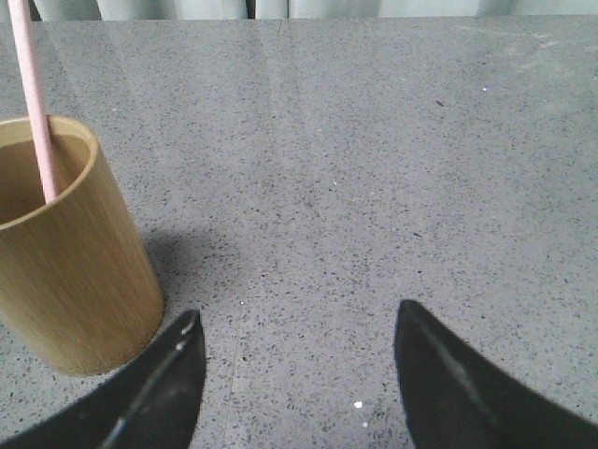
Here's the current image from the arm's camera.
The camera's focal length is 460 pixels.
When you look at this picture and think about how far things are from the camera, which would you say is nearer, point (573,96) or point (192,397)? point (192,397)
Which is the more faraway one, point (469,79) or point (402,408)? point (469,79)
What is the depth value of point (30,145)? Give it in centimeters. 23.8
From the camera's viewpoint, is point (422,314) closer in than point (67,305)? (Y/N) Y
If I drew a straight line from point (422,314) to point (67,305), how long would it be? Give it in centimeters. 18.0
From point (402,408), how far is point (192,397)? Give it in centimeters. 18.8
